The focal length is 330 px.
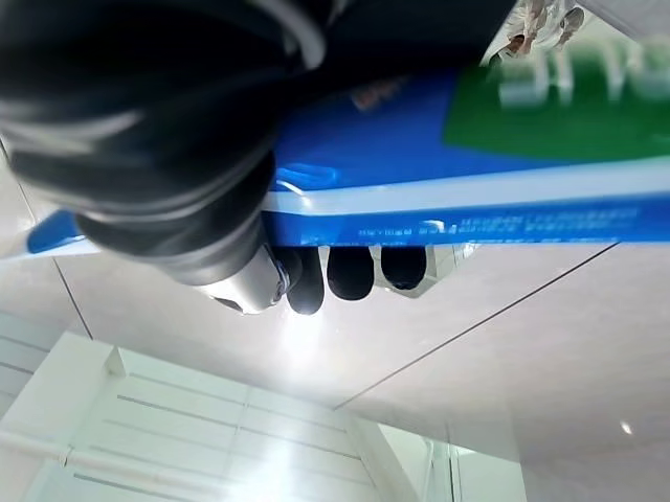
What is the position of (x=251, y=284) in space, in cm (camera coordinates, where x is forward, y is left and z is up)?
(9.7, 2.0, -0.5)

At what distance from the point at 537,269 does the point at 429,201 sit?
0.575 meters

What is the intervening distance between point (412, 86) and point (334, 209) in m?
0.034

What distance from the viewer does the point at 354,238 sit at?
98 millimetres

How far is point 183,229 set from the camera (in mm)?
73

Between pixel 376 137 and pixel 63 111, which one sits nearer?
pixel 63 111

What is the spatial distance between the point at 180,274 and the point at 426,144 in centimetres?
6.9

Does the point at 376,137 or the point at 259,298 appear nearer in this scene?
the point at 376,137

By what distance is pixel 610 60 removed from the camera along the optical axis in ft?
0.221

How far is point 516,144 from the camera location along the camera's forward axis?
7.3cm

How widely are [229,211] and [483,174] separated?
0.196 ft

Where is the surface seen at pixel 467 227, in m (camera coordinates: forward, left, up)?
(0.088, -0.040, 0.011)

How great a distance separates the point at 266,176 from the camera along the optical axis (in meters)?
0.078

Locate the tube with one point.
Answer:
(471, 200)

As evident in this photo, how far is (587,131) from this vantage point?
0.067 m

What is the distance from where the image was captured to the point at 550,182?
7.5 cm

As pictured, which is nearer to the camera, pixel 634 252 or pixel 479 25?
pixel 479 25

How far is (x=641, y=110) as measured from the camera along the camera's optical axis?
6.4 cm
